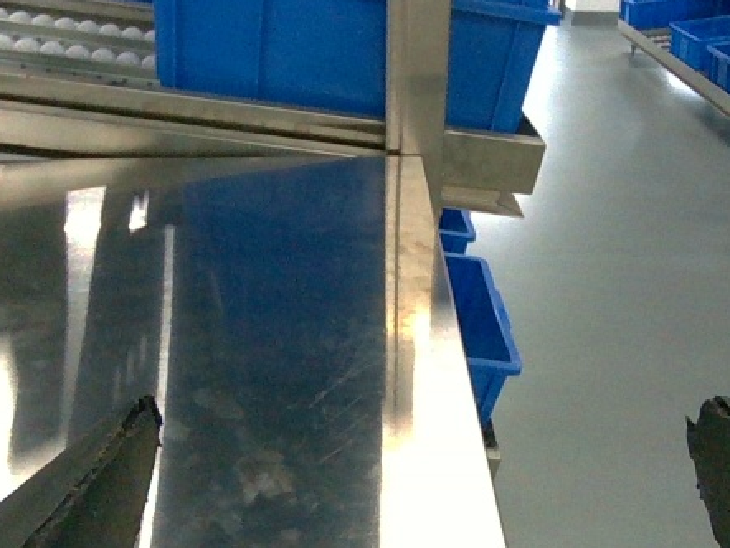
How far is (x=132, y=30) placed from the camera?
1092 millimetres

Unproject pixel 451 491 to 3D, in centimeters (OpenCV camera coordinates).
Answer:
(4.5, 11.4, 34.6)

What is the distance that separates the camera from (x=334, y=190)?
673mm

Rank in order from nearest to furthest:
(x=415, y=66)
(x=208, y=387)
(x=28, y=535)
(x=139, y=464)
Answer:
(x=28, y=535)
(x=139, y=464)
(x=208, y=387)
(x=415, y=66)

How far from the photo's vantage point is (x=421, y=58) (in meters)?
0.689

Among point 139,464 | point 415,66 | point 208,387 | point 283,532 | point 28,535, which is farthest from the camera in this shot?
point 415,66

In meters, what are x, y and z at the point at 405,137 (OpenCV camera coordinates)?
(0.045, -0.152, 0.738)

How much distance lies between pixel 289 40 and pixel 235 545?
61.5 centimetres

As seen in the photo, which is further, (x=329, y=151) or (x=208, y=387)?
(x=329, y=151)

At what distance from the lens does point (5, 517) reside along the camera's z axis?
0.076 m

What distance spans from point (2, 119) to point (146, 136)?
0.526ft

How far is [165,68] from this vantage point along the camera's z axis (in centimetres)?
80.4

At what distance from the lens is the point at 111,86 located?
29.82 inches

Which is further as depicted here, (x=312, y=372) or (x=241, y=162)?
(x=241, y=162)

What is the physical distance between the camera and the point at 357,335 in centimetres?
46.1

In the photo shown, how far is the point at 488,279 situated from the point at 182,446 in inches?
38.38

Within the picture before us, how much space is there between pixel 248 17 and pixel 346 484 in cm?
59.8

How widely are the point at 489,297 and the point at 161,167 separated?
70.6 cm

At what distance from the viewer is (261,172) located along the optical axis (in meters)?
0.715

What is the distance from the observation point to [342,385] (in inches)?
16.43

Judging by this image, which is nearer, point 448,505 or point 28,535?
point 28,535

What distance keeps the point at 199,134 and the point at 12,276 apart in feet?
0.980

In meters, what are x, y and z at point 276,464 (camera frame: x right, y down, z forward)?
(-0.048, 0.104, 0.360)
